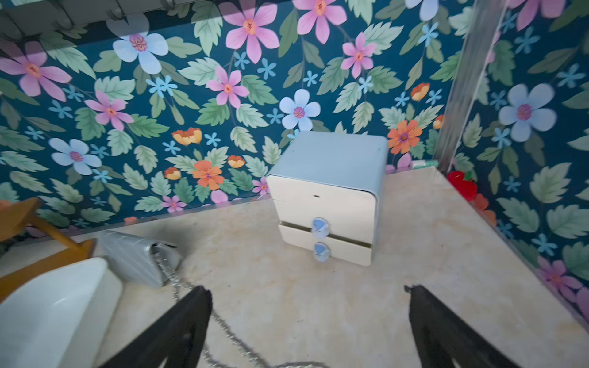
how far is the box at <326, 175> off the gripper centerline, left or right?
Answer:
Looks like 3.3 centimeters to the right.
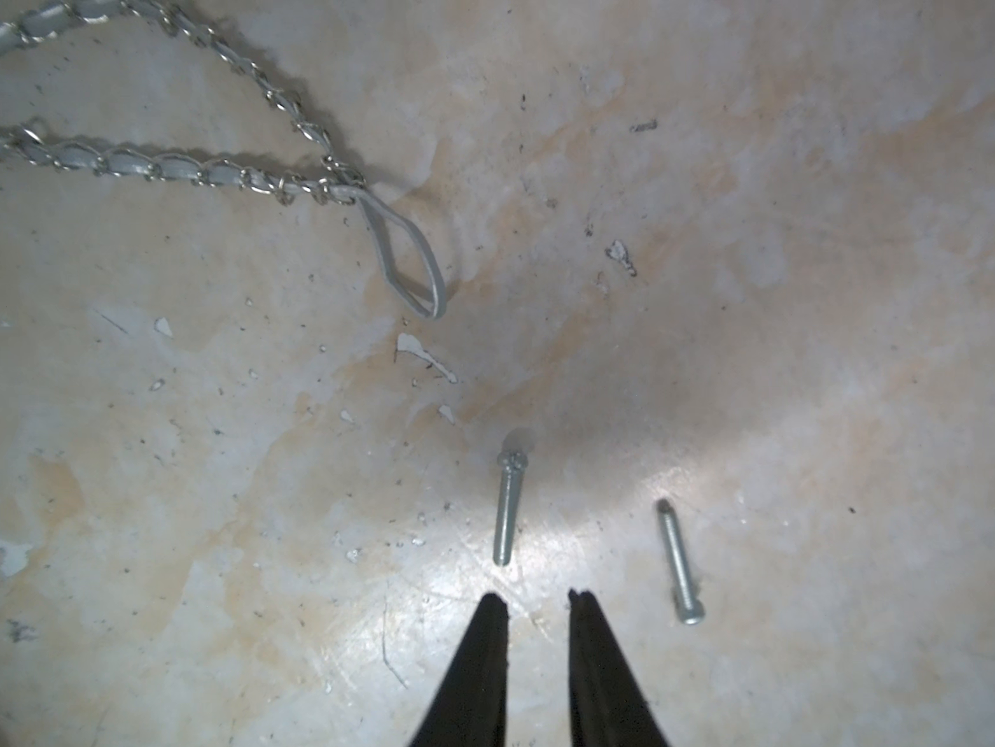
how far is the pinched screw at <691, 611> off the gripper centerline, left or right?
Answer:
Looks like 5.5 centimeters to the right.
